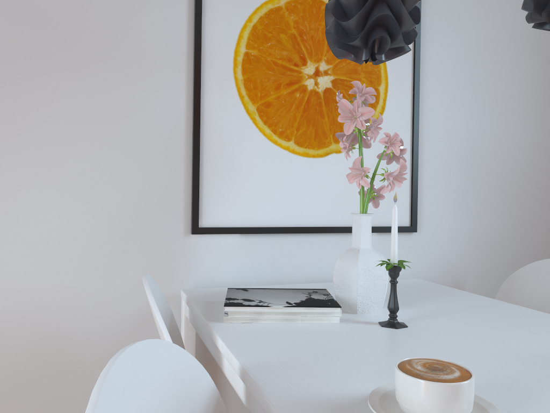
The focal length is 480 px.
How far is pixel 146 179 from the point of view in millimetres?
1410

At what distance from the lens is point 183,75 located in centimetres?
144

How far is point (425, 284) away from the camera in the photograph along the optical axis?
61.1 inches

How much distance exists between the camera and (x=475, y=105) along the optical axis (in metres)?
1.77

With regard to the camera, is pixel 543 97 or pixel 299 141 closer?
pixel 299 141

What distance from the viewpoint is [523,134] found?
185 centimetres

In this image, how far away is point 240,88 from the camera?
1.48m

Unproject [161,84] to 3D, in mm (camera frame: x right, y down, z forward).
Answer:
(-295, -347, 1421)

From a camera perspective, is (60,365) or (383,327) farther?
(60,365)

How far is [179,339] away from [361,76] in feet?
3.38

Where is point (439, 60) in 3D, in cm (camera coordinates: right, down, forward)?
(65, -51, 172)

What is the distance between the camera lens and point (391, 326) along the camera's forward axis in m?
1.03

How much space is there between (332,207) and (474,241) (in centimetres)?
61

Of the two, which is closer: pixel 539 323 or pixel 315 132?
pixel 539 323

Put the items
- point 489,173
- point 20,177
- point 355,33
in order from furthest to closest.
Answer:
point 489,173
point 20,177
point 355,33

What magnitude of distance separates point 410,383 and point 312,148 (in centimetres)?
107

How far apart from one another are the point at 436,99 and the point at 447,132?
12cm

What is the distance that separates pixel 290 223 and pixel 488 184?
82 cm

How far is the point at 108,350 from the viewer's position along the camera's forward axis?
138 centimetres

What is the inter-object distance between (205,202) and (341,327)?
0.61 metres

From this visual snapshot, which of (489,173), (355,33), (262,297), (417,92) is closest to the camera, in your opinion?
(355,33)

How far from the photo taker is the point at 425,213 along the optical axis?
1712mm

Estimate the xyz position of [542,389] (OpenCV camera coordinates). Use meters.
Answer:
(0.42, 0.28, 0.70)
